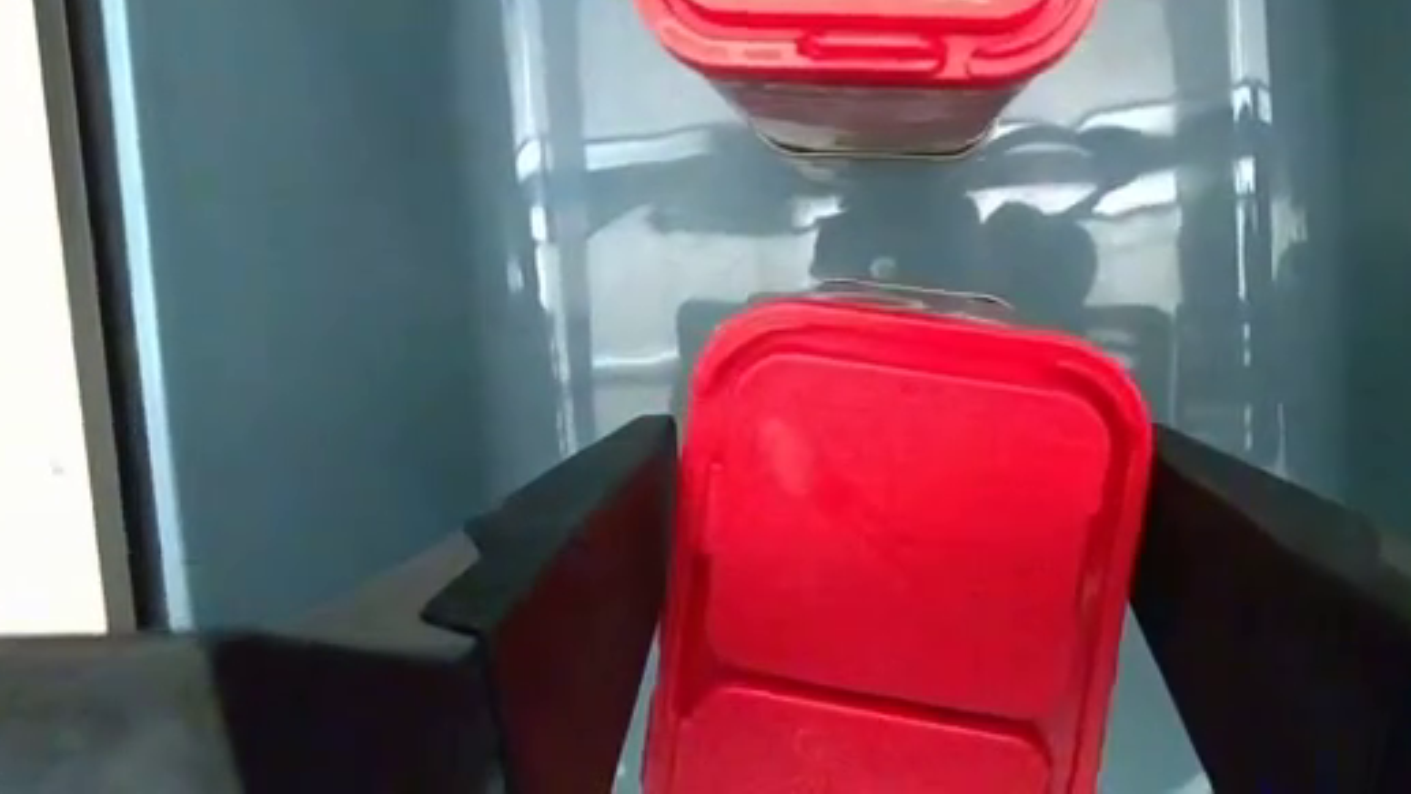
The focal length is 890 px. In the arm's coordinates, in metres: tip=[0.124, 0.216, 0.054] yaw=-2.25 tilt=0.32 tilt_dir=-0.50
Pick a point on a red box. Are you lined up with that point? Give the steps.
Red box: at (902, 549)
Where the gripper would land: (880, 465)
Error right in the image ~ 0.002 m
Error up in the image ~ -0.005 m
Image right, in the arm's axes = (cos(yaw), sin(yaw)) = (cos(-2.25), sin(-2.25)) = (-0.628, -0.778)
Image up, in the arm's axes = (-sin(yaw), cos(yaw)) = (0.778, -0.628)
Move = error right * image right + error up * image up = 0.002 * (-0.628, -0.778) + (-0.005) * (0.778, -0.628) = (-0.005, 0.002) m
Goal = tip + move = (0.124, 0.216) + (-0.005, 0.002) = (0.119, 0.218) m
Length of the move = sqrt((-0.005)**2 + 0.002**2) = 0.005 m
Lined up (within 0.02 m)? 0.005 < 0.02, so yes
